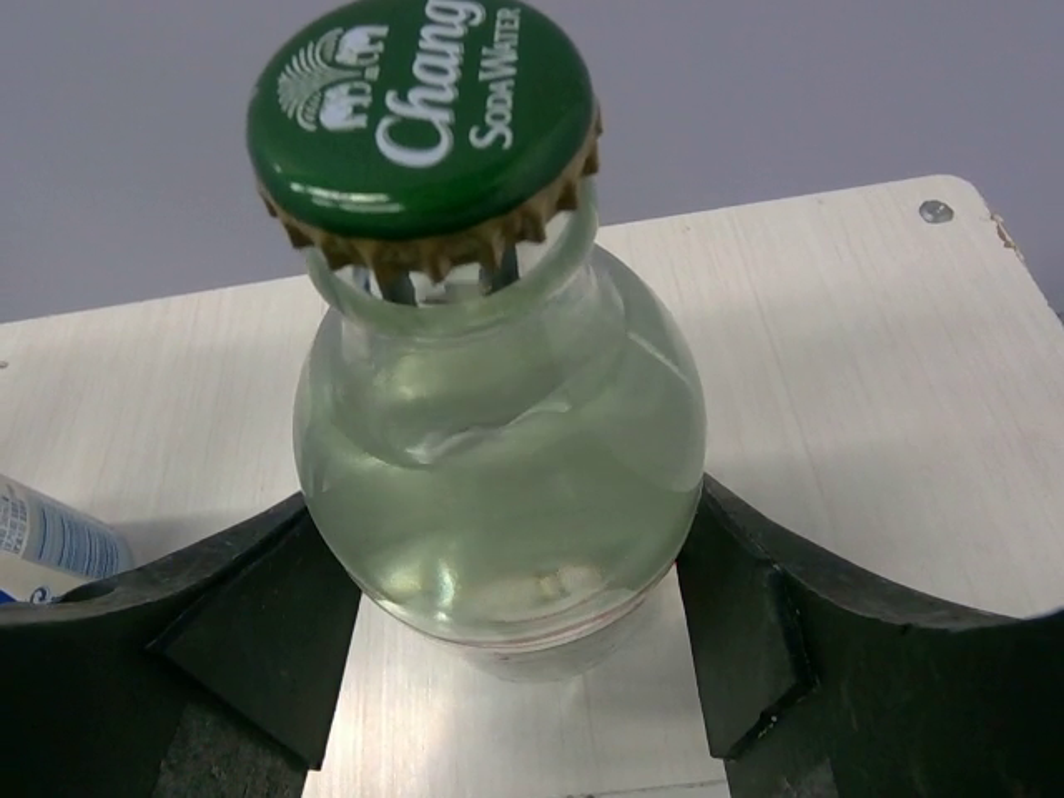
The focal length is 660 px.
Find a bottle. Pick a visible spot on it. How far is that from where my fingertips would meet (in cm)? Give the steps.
Where the fingertips would meet: pixel (522, 476), depth ≈ 14.9 cm
Bottle: pixel (501, 416), depth ≈ 8.1 cm
Ahead = object depth - fingertip depth = 8.1 - 14.9 = -6.8 cm
Right of the fingertips ≈ 0.0 cm
Down from the fingertips ≈ -1.6 cm
Total distance = sqrt(ahead^2 + right^2 + down^2) = sqrt((-6.8)^2 + 0.0^2 + (-1.6)^2) = 7.0 cm
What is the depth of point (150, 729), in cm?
6.8
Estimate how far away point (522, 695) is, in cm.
18.2
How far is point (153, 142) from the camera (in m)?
0.38
